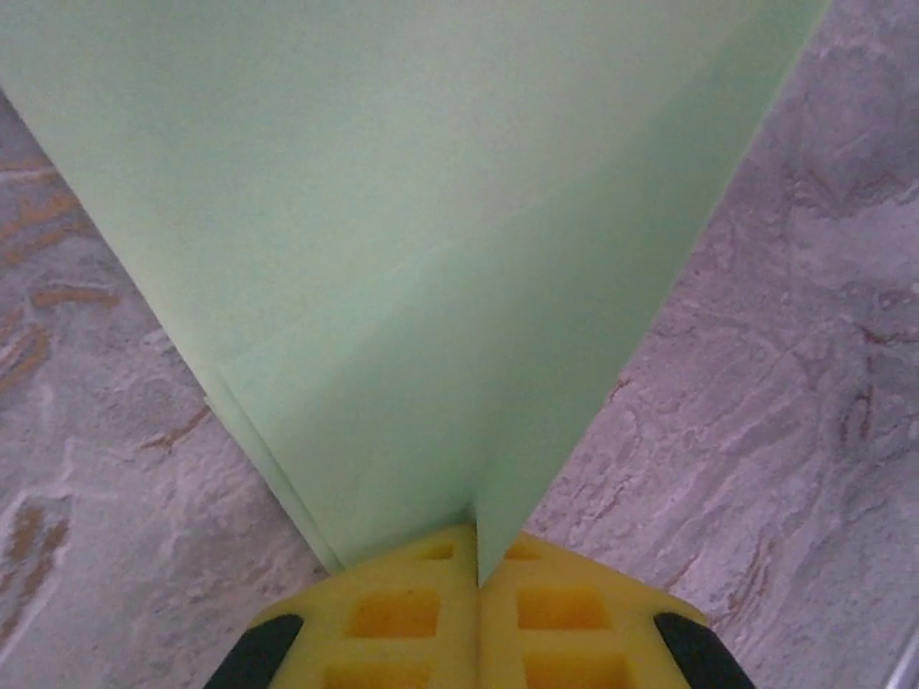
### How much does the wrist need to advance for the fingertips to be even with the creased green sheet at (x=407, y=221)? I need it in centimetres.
1.4

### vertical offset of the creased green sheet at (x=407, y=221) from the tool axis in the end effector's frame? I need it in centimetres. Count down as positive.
-5.2

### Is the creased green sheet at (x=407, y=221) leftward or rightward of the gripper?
left

